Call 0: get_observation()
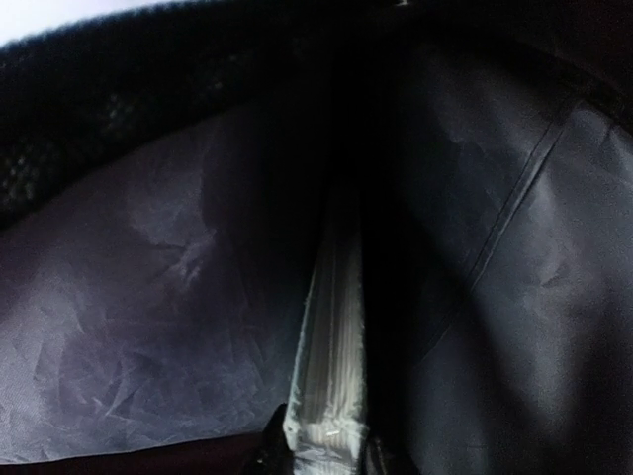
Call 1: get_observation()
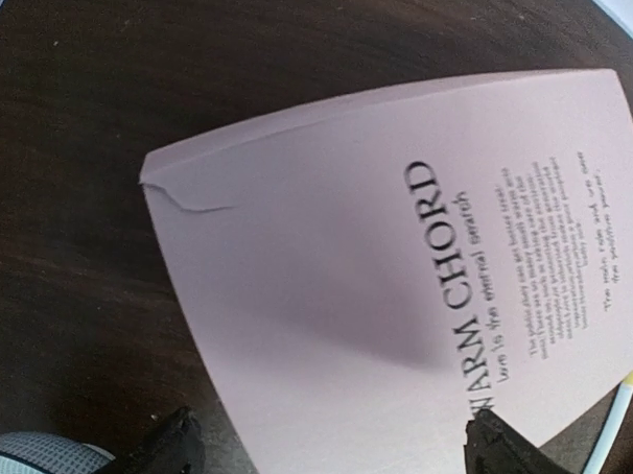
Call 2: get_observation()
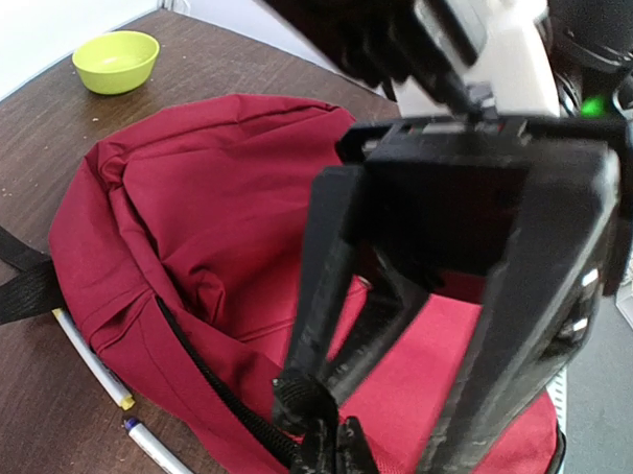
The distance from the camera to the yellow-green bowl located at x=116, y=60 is 15.4 inches.
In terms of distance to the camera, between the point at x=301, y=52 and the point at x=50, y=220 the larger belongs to the point at x=301, y=52.
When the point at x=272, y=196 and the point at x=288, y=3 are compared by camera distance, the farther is the point at x=272, y=196.
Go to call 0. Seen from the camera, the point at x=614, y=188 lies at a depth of 3.5 inches.
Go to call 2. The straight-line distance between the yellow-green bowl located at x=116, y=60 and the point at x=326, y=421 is 20.0 inches.
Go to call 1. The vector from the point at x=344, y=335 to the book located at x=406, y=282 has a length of 1.0 inches.
